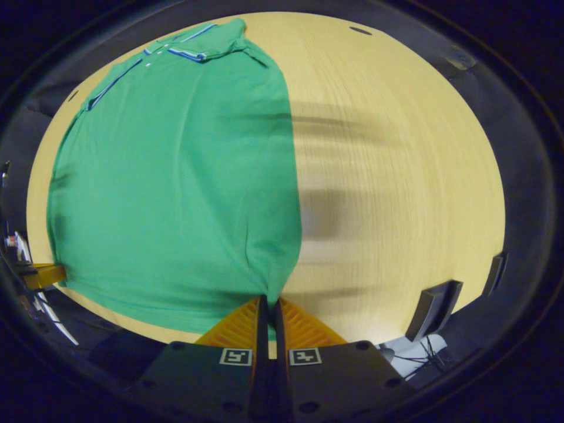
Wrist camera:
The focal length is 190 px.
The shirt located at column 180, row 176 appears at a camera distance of 13.1 cm.
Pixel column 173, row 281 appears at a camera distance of 12.6 cm.
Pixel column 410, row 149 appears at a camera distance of 13.6 cm.
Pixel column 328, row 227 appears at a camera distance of 13.1 cm.
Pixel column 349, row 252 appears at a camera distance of 13.0 cm.
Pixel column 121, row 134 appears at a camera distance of 13.3 cm.
